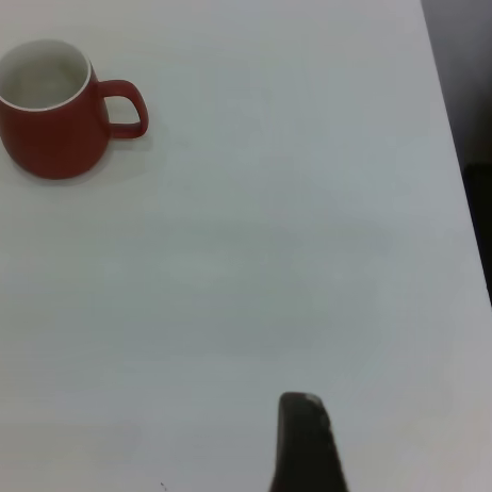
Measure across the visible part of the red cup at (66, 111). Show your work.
Physical size: about 11.2 cm
Opposite edges: (23, 45), (98, 160)
Size in the image = sqrt((98 - 23)^2 + (160 - 45)^2) = 137 px
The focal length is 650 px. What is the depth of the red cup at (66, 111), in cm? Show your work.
Distance from the camera = focal length * physical size / size in the image = 650 * 11.2 / 137 = 53.1 cm
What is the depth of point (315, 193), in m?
0.561
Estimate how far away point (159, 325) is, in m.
0.504
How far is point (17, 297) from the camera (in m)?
0.514
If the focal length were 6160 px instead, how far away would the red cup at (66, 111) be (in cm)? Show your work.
Distance from the camera = focal length * physical size / size in the image = 6160 * 11.2 / 137 = 503.6 cm
